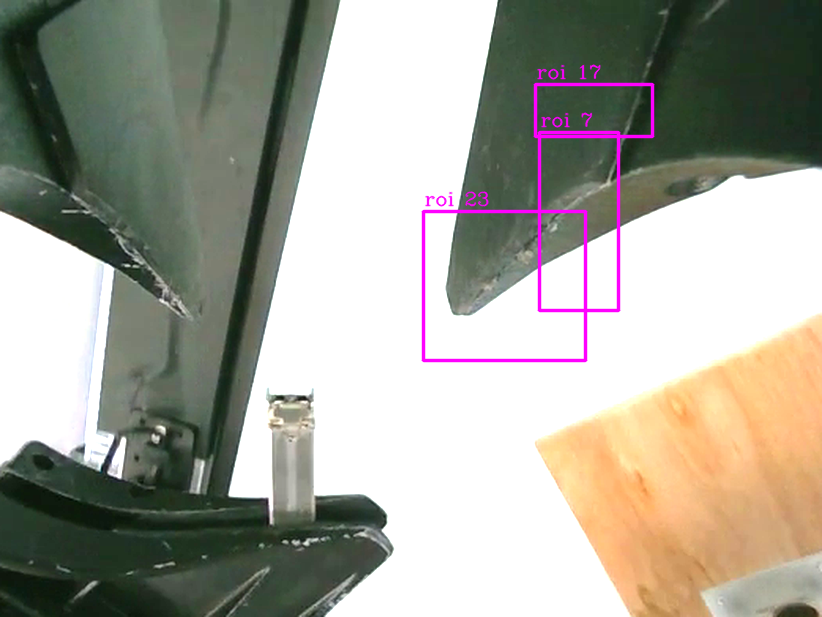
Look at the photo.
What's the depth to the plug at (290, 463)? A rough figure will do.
18 centimeters
